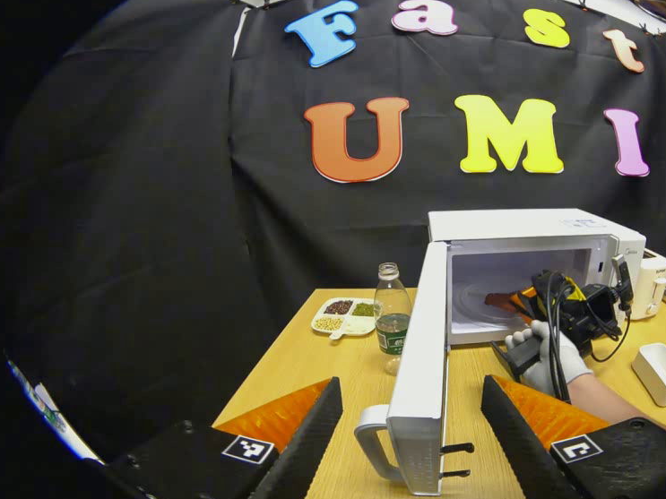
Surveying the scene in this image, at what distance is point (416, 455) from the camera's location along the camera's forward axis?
12.5 cm

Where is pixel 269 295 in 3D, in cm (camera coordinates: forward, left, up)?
(94.6, 22.1, -16.9)

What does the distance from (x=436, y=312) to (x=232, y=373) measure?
0.83 metres

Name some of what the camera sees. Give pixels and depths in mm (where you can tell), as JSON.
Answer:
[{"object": "table", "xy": [654, 339]}, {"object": "oven", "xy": [538, 228], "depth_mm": 393}]

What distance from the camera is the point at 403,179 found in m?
0.78

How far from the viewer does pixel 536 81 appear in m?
0.60

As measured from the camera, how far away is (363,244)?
0.84 m

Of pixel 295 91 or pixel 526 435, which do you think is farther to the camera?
pixel 295 91

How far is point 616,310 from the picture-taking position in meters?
0.32

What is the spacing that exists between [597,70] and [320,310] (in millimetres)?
1295

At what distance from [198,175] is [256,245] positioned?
1.031 ft

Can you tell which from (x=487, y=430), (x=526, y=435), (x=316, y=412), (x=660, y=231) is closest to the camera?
(x=526, y=435)

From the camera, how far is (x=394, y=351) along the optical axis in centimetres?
41.7

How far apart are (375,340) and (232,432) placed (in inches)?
19.32

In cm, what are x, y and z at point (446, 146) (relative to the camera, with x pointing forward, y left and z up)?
(73.6, -31.2, 34.8)

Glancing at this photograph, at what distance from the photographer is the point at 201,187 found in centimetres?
75.2

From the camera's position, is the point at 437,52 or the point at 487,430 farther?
the point at 437,52

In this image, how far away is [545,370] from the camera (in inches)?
9.07
